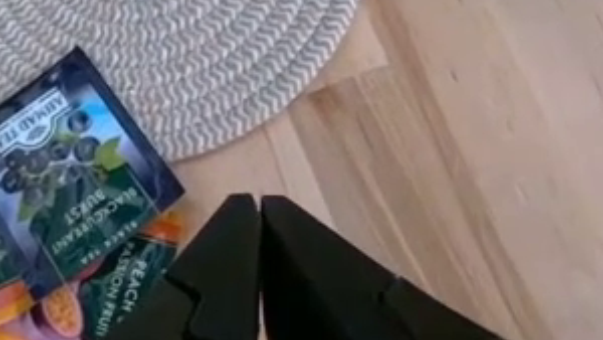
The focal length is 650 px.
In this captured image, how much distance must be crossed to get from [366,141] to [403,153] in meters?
0.01

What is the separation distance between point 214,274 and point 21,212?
0.18m

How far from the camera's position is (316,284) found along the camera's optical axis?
7.5 centimetres

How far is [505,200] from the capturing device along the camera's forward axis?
0.25 metres

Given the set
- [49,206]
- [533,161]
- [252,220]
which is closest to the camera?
[252,220]

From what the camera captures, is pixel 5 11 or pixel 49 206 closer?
pixel 49 206

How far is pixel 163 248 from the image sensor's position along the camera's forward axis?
0.778 ft

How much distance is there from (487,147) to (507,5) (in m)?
0.06

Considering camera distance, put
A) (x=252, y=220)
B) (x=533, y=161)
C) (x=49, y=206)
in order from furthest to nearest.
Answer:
(x=533, y=161), (x=49, y=206), (x=252, y=220)

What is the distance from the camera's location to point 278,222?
0.09 metres

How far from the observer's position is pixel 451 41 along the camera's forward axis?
0.26 metres

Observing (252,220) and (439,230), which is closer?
(252,220)

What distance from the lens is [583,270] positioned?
0.24m

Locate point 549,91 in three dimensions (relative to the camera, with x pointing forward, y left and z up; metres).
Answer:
(0.258, -0.091, 0.030)

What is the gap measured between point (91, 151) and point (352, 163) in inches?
3.85

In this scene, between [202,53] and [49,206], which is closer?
[49,206]

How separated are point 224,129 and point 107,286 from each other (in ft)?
0.23

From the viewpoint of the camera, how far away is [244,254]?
0.268 feet

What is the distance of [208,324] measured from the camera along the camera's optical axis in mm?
64

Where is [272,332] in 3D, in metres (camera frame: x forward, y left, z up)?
(0.095, 0.004, -0.023)

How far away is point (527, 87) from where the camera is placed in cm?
25.8

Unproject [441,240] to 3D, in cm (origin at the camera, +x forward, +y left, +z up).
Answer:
(24.6, -4.8, -2.4)

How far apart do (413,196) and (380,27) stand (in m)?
0.07
